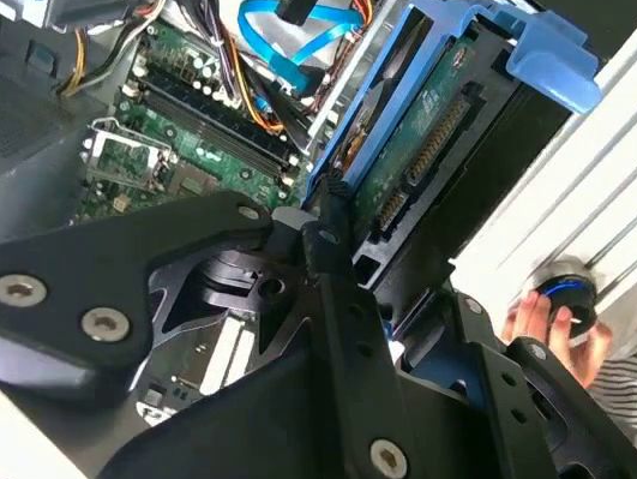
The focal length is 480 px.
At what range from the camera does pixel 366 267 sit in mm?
131

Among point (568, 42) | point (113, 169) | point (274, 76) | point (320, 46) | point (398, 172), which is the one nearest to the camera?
point (568, 42)

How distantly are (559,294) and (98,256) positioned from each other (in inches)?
18.78

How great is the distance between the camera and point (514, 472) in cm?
6.9

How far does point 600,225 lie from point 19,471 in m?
0.510

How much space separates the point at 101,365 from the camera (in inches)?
2.46

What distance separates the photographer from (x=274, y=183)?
443mm

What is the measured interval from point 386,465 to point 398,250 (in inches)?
2.76

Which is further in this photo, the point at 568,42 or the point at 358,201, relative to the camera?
the point at 358,201

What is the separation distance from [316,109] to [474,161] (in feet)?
0.835

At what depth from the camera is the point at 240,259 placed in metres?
0.105

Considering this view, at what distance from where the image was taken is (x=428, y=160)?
0.115 metres

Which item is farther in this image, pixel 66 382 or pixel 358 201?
pixel 358 201

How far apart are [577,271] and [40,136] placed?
499 mm

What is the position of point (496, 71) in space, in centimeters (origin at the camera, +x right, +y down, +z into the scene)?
(3.9, -3.7, 10.4)

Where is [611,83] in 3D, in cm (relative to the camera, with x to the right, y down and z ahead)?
(24.7, -13.2, 39.0)

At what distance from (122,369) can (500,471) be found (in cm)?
5.7

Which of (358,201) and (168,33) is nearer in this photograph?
(358,201)

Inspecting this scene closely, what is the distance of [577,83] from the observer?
0.320 feet

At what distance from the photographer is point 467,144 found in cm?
11.1

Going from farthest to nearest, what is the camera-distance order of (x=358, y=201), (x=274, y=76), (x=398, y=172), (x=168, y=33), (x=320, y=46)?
(x=168, y=33) > (x=274, y=76) > (x=320, y=46) > (x=358, y=201) > (x=398, y=172)

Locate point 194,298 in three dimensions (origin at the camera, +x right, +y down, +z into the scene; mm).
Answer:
(-27, 13, 105)

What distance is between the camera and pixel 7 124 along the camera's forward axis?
351mm
